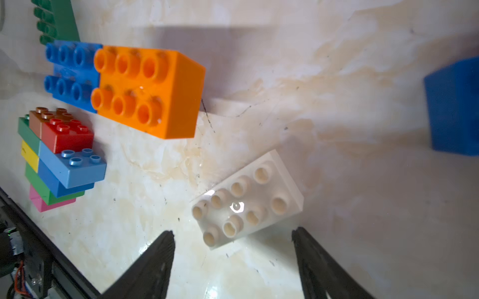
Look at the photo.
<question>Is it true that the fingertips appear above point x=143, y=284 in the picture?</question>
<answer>yes</answer>
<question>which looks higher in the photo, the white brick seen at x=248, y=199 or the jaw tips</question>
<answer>the white brick seen at x=248, y=199</answer>
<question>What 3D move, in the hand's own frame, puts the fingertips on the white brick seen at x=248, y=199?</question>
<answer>right: 0.008 meters; up: 0.019 meters; forward: 0.010 meters</answer>
